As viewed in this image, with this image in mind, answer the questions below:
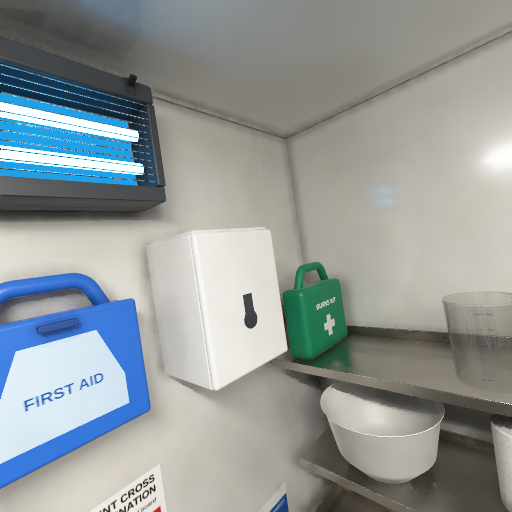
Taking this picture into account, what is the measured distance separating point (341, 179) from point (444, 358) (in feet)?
2.211

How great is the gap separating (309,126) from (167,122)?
1.902ft

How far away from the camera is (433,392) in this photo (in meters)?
0.664

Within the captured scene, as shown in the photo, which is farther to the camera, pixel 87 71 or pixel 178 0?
pixel 87 71

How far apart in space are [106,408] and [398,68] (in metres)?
1.140

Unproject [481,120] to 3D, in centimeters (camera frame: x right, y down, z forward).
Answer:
(62.4, -37.5, 80.2)

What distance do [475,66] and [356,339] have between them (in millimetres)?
902

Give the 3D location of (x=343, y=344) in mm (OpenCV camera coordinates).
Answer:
(312, 315, 1033)

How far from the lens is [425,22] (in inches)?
26.77

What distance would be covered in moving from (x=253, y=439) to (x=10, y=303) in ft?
2.604

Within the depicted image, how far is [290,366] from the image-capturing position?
0.945 m

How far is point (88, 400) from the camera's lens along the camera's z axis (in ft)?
1.751

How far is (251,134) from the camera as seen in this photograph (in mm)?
1091

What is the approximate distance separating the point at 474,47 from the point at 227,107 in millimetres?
707

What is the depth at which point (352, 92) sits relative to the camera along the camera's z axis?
95.5 cm

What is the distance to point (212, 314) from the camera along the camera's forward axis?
0.603m

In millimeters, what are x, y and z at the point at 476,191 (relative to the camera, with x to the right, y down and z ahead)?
(628, -184, 826)

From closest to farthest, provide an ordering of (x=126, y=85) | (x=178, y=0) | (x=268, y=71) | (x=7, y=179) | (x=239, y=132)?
(x=7, y=179) < (x=178, y=0) < (x=126, y=85) < (x=268, y=71) < (x=239, y=132)

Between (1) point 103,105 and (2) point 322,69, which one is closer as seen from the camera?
(1) point 103,105

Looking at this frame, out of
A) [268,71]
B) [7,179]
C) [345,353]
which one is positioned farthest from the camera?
[345,353]

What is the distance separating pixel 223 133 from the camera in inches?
38.85

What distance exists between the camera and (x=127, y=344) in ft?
1.951

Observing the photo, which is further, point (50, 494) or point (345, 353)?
point (345, 353)
